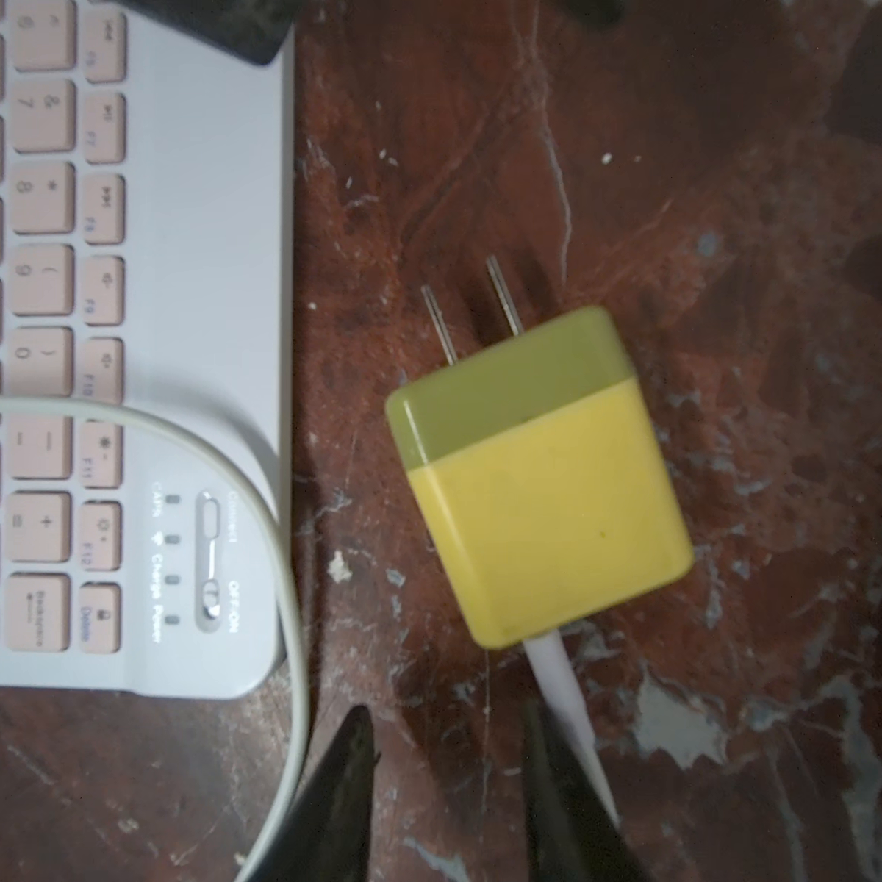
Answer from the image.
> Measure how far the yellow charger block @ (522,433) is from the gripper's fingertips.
roughly 55 millimeters
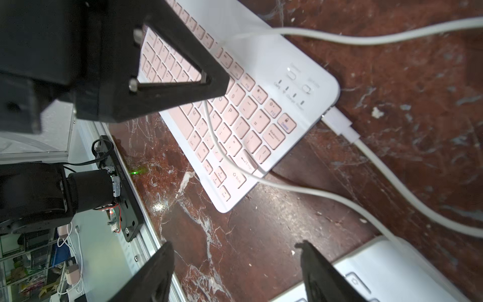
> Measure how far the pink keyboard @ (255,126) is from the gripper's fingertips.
roughly 90 millimeters
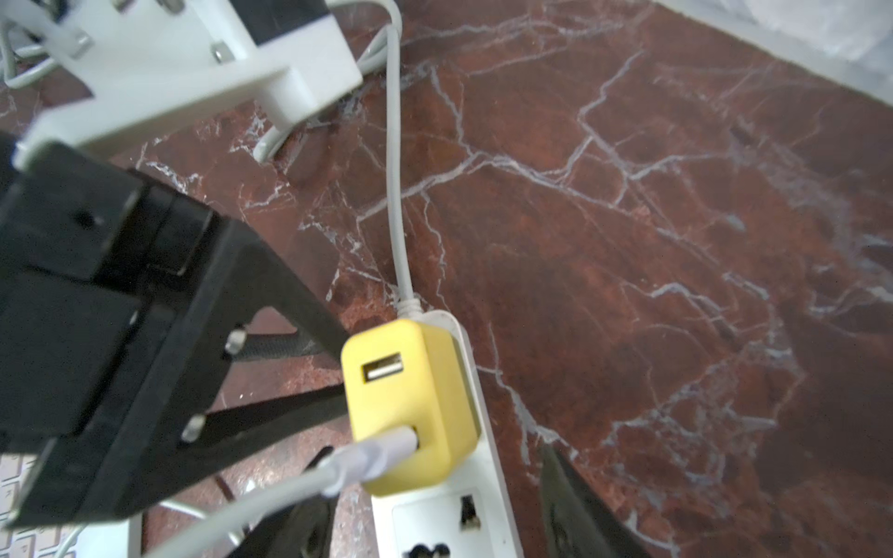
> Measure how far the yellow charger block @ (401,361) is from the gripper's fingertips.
roughly 33 millimeters
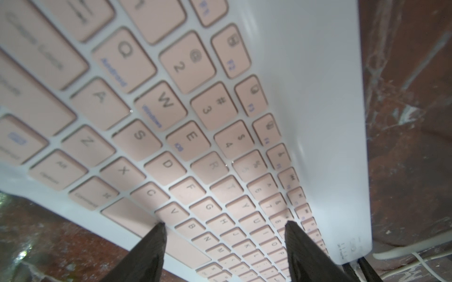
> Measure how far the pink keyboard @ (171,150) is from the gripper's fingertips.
roughly 59 millimeters
